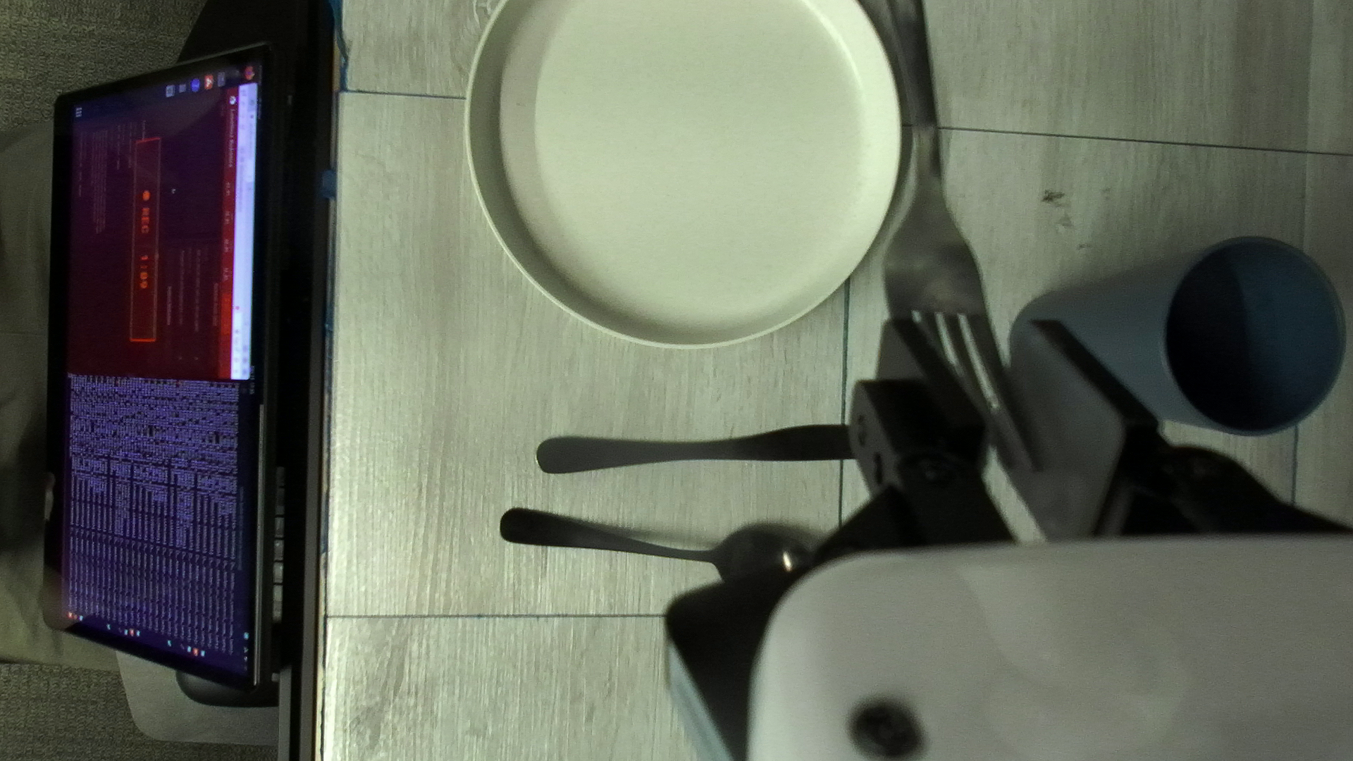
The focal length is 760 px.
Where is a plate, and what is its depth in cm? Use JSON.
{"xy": [683, 125], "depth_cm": 45.7}
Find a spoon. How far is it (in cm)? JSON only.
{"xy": [754, 550], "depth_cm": 46.4}
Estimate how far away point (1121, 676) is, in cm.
7.0
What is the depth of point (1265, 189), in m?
0.50
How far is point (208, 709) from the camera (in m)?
0.64
